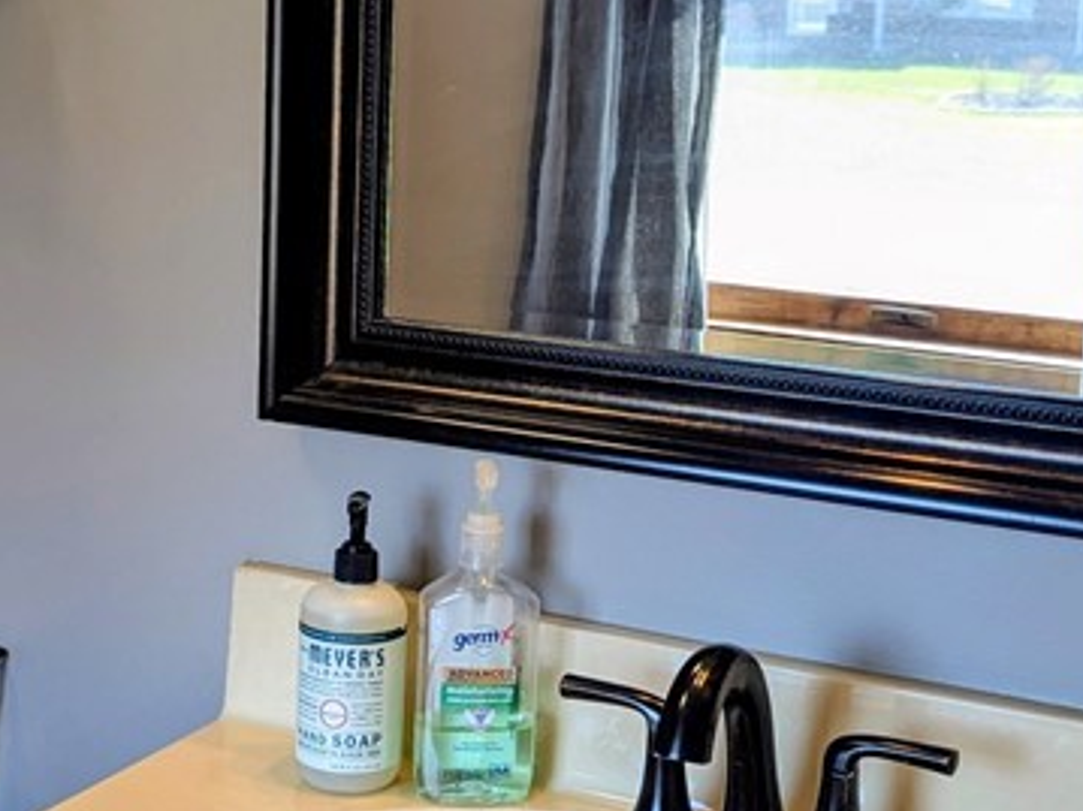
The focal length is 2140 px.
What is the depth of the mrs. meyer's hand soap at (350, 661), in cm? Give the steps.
Opposite edges: (358, 492), (347, 794)
Real span: about 18.5 cm
Span in the image = sqrt((358 - 347)^2 + (794 - 492)^2) = 302 px
Depth = focal length * real span / span in the image = 2140 * 18.5 / 302 = 131.1 cm
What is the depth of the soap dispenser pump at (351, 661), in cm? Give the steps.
Opposite edges: (351, 494), (351, 795)
Real span: about 18.5 cm
Span in the image = 795 - 494 = 301 px
Depth = focal length * real span / span in the image = 2140 * 18.5 / 301 = 131.5 cm
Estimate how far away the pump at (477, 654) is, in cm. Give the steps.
Opposite edges: (481, 461), (479, 806)
Real span: about 20.8 cm
Span in the image = sqrt((481 - 479)^2 + (806 - 461)^2) = 345 px
Depth = focal length * real span / span in the image = 2140 * 20.8 / 345 = 129.0 cm
